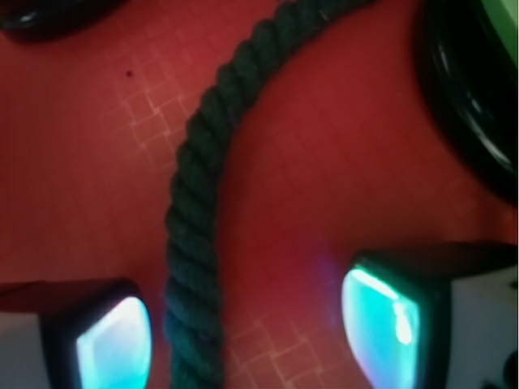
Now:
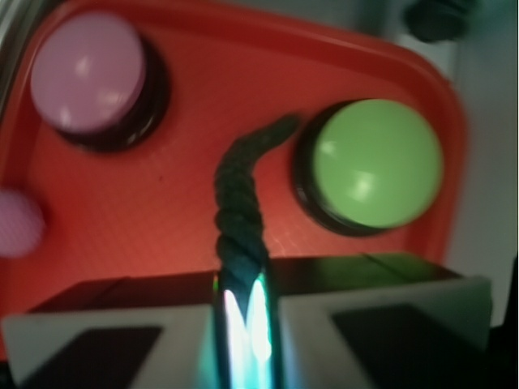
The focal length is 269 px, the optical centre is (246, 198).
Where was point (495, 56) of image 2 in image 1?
out of view
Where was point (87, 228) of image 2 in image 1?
out of view
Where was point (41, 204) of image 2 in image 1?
out of view
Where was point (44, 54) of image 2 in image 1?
out of view
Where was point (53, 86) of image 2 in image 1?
out of view
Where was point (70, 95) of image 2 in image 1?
out of view
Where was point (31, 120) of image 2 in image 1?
out of view
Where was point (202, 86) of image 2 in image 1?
out of view
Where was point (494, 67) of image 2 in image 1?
out of view
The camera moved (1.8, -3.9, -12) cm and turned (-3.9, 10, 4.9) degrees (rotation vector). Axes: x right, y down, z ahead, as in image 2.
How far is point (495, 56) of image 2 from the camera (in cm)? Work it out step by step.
Same point in image 1: out of view, so can't triangulate
Depth by eye: about 17.4 cm
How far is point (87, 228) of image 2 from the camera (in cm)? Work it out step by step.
Same point in image 1: out of view, so can't triangulate
Depth by eye: about 16.5 cm
